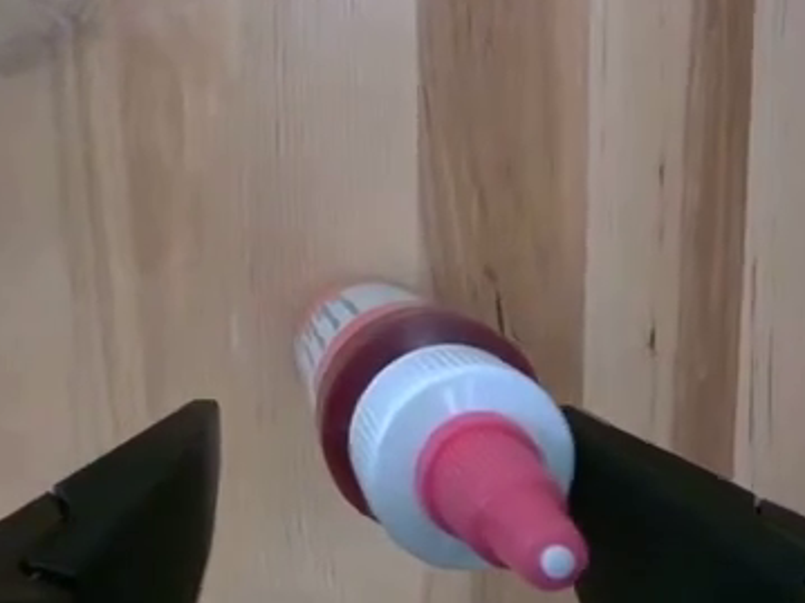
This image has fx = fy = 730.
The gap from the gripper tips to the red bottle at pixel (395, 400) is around 1.9 centimeters.
